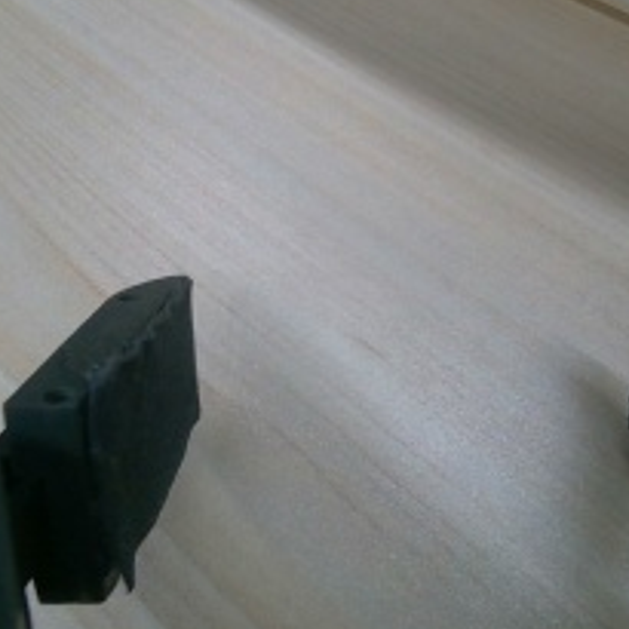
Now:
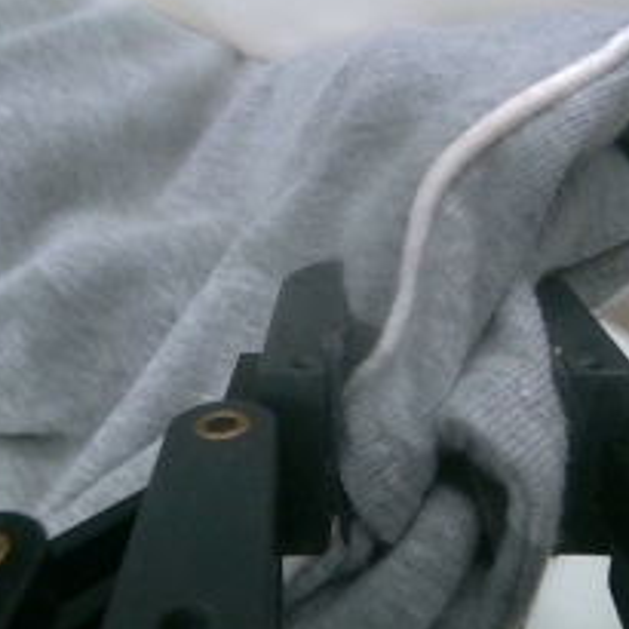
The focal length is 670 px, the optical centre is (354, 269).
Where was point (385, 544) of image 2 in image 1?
out of view
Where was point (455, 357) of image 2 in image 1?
out of view
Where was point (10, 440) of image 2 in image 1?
out of view
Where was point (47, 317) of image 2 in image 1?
out of view
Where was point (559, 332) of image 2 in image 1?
on the gripper
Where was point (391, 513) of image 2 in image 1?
out of view
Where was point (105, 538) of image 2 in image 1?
on the gripper
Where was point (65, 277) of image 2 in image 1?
out of view
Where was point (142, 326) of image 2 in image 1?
out of view
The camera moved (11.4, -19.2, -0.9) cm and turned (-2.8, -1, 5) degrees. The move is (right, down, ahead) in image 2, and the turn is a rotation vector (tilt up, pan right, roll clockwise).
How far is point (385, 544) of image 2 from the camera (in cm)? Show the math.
Same point in image 1: out of view, so can't triangulate
Depth ≈ 8.2 cm
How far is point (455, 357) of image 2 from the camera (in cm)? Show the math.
Same point in image 1: out of view, so can't triangulate
Depth ≈ 8.0 cm
